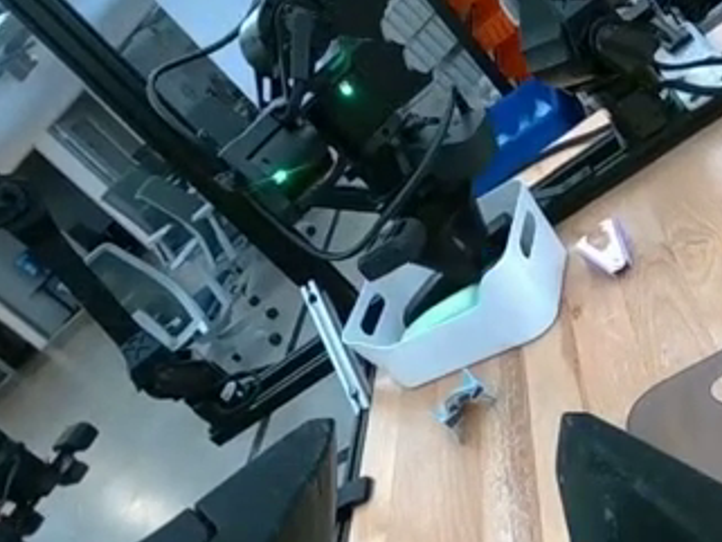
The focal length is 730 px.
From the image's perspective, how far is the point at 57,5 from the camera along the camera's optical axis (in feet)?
2.24

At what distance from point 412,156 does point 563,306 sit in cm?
18.5

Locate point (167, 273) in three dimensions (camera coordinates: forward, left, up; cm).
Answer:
(378.8, 100.0, -1.8)

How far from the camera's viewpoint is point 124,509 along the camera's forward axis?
3490 millimetres

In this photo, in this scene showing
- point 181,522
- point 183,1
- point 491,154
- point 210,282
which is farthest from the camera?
point 183,1

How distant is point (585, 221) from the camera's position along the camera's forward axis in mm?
696

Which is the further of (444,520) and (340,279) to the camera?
(340,279)

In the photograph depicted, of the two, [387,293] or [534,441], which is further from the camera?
[387,293]

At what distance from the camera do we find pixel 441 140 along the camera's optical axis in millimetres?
563

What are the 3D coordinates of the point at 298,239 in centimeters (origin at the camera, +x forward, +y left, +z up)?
(76.8, 6.6, 3.2)

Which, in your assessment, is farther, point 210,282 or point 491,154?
point 210,282

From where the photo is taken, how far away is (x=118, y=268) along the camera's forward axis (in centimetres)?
369.3

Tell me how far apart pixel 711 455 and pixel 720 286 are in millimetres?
174

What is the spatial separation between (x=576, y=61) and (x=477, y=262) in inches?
7.66

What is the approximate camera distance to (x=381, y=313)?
0.74 m

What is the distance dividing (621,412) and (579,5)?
355 mm

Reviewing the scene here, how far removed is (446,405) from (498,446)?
2.76 inches

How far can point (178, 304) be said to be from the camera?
3.74m

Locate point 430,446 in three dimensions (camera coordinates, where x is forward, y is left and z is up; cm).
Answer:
(60.8, -5.9, -15.0)

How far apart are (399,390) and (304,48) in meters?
0.34

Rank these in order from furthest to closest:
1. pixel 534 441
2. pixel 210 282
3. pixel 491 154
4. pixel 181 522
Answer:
pixel 210 282 > pixel 491 154 > pixel 534 441 > pixel 181 522

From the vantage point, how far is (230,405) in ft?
3.04

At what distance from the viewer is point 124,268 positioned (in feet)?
12.12
